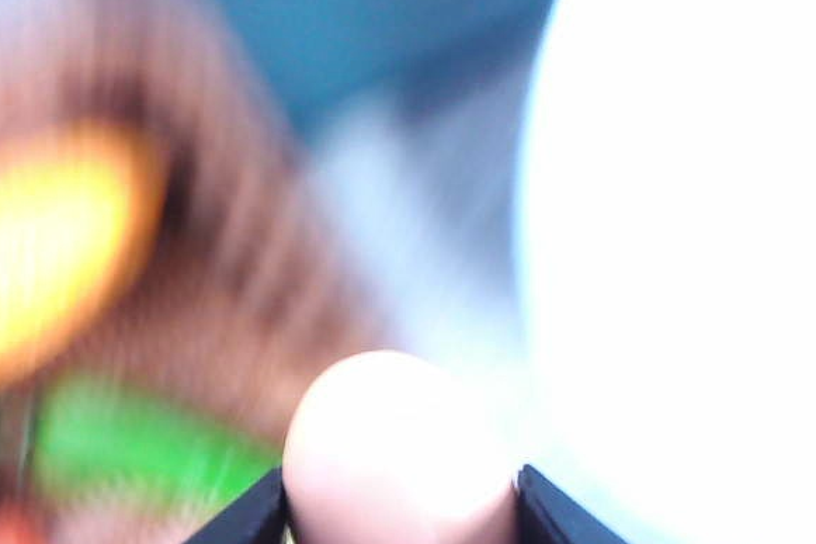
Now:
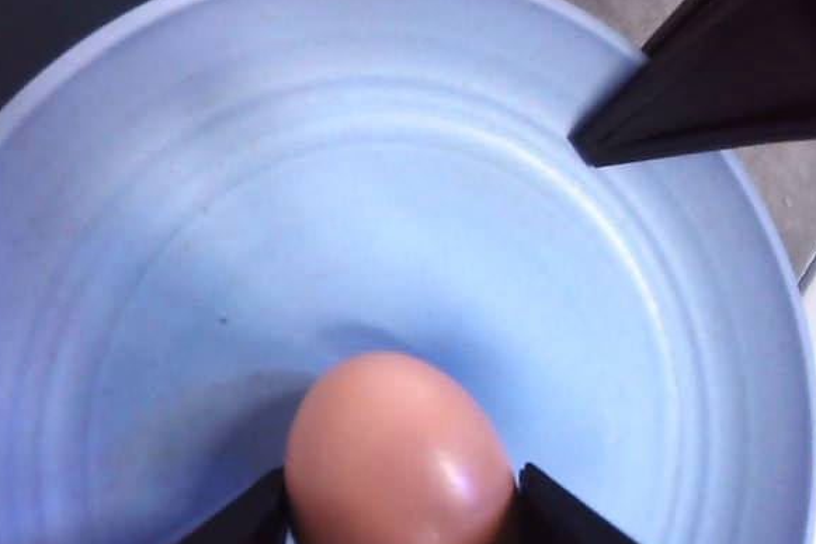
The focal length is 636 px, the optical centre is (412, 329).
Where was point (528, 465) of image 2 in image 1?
on the gripper
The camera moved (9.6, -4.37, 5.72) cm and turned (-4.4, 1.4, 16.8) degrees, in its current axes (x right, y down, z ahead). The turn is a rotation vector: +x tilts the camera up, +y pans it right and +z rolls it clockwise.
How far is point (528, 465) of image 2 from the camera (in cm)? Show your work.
In image 1: it moves with the camera, so can't triangulate
Estimated depth ~ 12.5 cm
